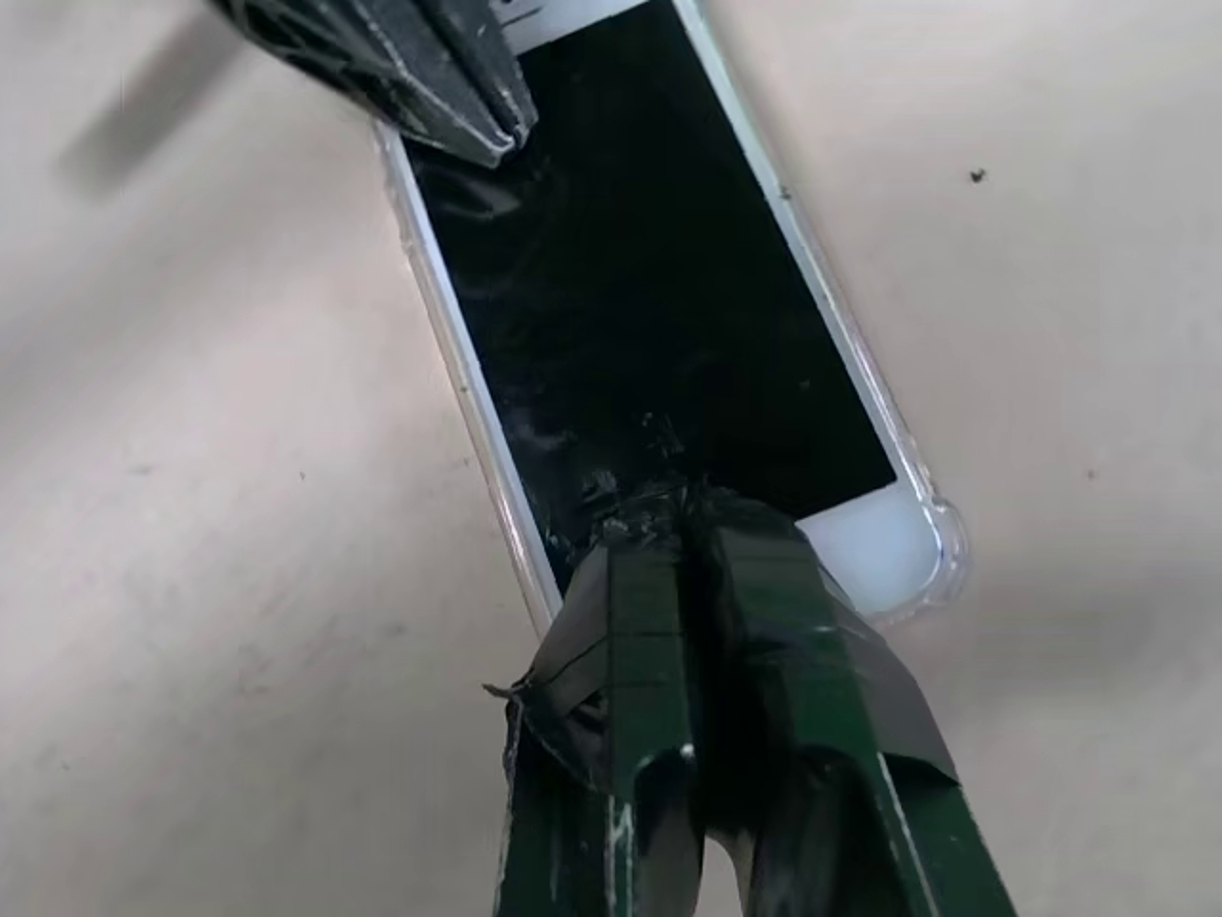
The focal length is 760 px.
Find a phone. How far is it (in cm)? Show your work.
Location: (642, 323)
Edges: (459, 390), (824, 265)
Size in pixels = sqrt((824 - 459)**2 + (390 - 265)**2) = 386 px
True size ~ 5.7 cm
Distance = focal length * true size / size in pixels = 760 * 5.7 / 386 = 11.2 cm
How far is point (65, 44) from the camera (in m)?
0.132
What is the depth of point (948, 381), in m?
0.105
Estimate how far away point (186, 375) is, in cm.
12.2
